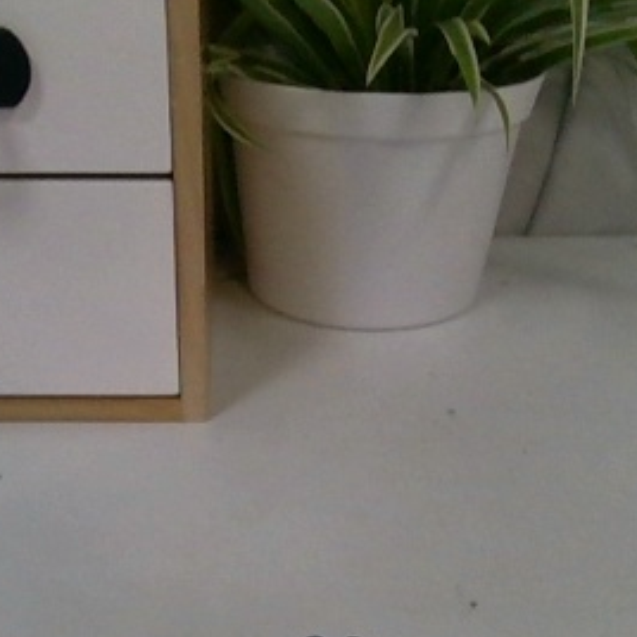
Query: How wide must the gripper open to fit around the white plant pot? No need to be exact.
Result: Something like 0.14 meters.
